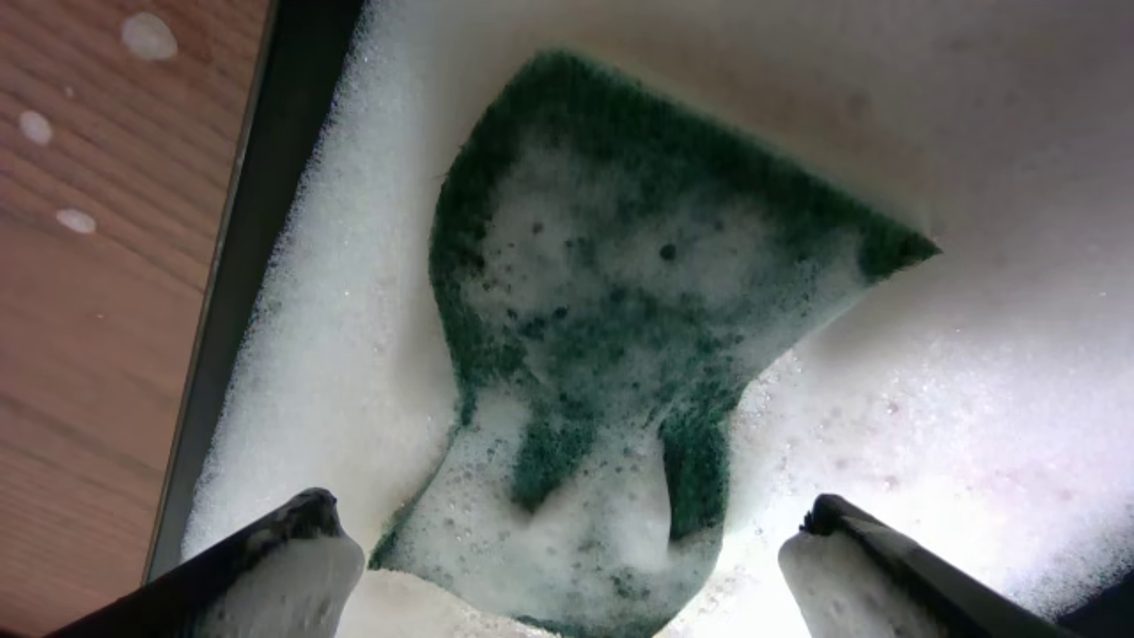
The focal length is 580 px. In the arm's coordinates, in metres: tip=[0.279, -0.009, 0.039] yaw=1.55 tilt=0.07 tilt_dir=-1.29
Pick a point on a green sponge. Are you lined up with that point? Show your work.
Green sponge: pixel (619, 303)
Where the gripper would land: (576, 417)
Offset right in the picture ~ 0.007 m
Offset up in the picture ~ 0.027 m
Picture right, in the arm's axes = (cos(yaw), sin(yaw)) = (cos(1.55), sin(1.55)) = (0.021, 1.000)
Picture up, in the arm's axes = (-sin(yaw), cos(yaw)) = (-1.000, 0.021)
Move = offset right * picture right + offset up * picture up = 0.007 * (0.021, 1.000) + 0.027 * (-1.000, 0.021) = (-0.027, 0.008) m
New position = tip + move = (0.279, -0.009) + (-0.027, 0.008) = (0.252, -0.001) m
Length of the move = sqrt((-0.027)**2 + 0.008**2) = 0.028 m
Lined up (within 0.02 m)? 0.028 >= 0.02, so no
